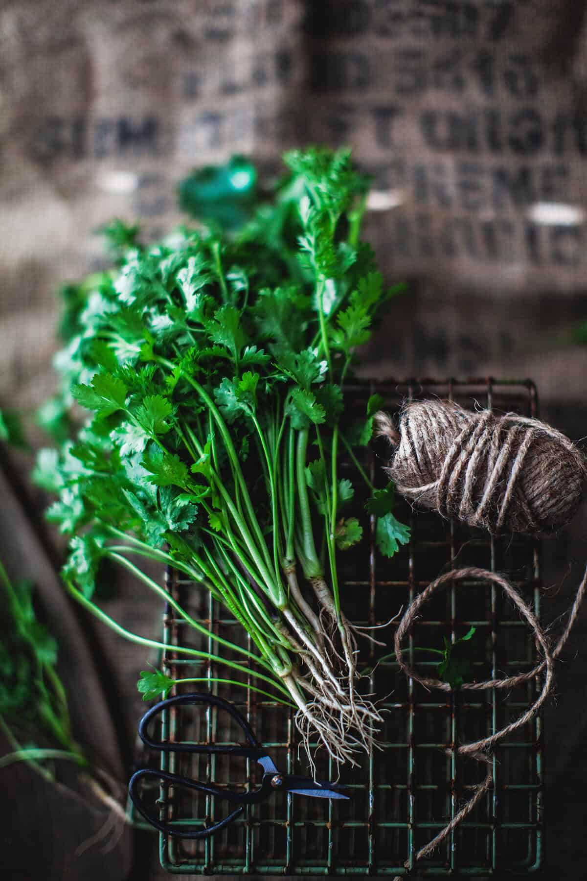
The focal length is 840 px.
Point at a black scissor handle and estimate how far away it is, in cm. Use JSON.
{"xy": [196, 747], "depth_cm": 40.6}
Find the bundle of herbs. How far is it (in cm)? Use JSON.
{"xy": [234, 434], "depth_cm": 42.0}
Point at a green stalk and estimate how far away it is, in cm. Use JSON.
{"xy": [163, 645], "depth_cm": 41.7}
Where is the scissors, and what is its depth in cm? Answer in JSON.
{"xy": [229, 796], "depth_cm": 40.1}
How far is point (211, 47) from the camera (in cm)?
58.2
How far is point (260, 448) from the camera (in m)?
0.42
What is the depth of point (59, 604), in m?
0.55
